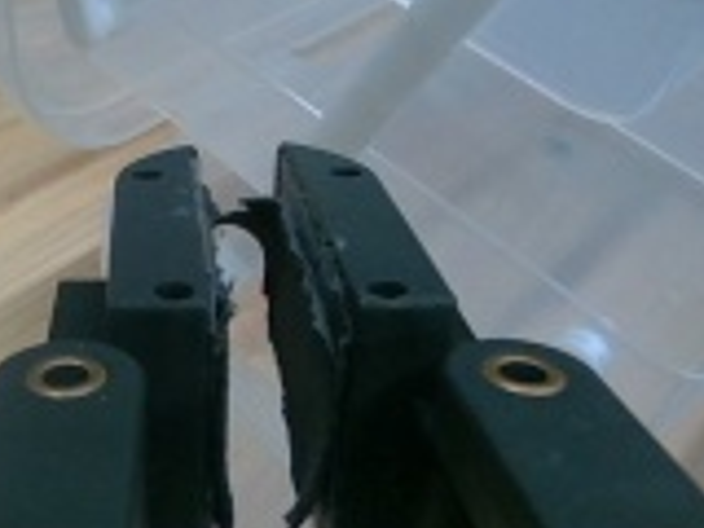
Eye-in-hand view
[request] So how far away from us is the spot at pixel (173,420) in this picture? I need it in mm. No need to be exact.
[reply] ~84 millimeters
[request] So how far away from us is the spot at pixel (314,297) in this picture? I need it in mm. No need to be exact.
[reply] ~94 millimeters
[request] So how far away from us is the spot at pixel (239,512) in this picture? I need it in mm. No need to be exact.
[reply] ~295 millimeters
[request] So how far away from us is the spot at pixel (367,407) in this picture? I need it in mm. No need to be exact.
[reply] ~86 millimeters
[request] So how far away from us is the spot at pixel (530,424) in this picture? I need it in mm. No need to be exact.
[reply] ~73 millimeters
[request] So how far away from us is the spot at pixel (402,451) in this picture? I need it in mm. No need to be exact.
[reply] ~88 millimeters
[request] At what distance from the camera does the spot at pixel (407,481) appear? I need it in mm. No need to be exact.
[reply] ~89 millimeters
